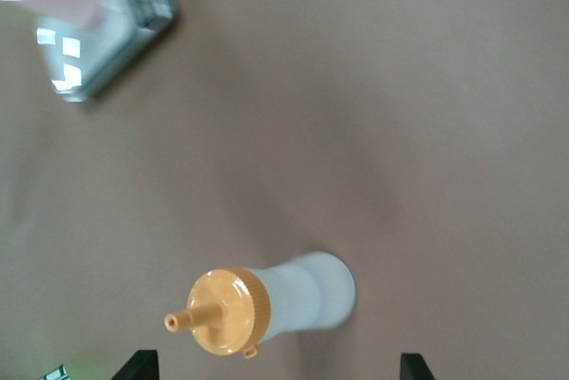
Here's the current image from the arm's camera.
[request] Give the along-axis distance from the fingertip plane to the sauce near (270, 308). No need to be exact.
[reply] around 97 millimeters
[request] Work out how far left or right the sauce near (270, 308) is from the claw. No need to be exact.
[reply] 13 millimeters left
